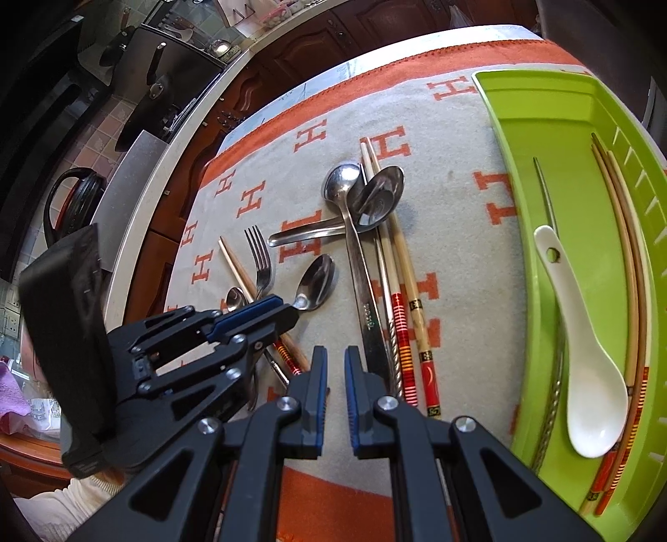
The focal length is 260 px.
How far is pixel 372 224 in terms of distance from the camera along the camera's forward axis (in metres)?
0.165

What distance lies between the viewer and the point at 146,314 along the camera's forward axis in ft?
1.333

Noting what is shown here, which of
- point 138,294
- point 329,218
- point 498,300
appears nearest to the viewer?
point 498,300

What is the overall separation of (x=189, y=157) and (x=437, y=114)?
1.850 ft

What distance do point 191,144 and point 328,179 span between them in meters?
0.513

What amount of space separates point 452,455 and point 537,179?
16.9 cm

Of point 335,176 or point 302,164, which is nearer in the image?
point 335,176

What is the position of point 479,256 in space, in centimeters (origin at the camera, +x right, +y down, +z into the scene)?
(8.7, -1.8, 13.3)

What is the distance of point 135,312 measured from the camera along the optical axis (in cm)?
38.4

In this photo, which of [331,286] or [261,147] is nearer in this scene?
[331,286]

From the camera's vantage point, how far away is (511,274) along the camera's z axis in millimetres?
120

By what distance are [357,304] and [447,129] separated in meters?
0.166

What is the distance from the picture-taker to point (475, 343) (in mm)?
122

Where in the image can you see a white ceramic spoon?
(584, 367)

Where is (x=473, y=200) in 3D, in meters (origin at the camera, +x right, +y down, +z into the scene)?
(0.092, -0.057, 0.144)

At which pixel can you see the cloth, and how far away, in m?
[454, 233], 0.146 m

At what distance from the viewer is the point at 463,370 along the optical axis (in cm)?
12.1

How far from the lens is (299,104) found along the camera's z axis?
0.321 meters

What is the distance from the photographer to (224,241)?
0.296 m

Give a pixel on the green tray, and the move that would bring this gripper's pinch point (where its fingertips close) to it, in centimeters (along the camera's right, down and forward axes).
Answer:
[500,138], offset (8.7, -11.5, -3.3)
